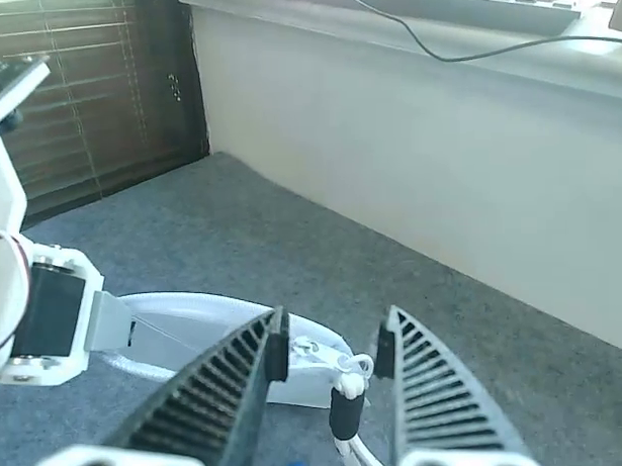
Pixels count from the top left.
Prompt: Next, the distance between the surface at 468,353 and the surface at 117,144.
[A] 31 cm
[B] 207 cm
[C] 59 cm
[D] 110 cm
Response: C

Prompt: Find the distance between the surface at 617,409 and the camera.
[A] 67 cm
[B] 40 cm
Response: B

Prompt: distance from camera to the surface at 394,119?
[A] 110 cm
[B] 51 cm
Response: B

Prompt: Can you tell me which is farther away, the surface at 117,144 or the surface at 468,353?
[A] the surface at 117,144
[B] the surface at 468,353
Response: A

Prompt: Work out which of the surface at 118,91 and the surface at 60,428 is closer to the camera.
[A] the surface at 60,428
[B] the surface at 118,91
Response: A

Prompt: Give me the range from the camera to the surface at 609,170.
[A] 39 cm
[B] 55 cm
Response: A

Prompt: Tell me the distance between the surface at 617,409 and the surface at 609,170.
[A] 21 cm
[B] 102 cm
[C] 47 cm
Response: A

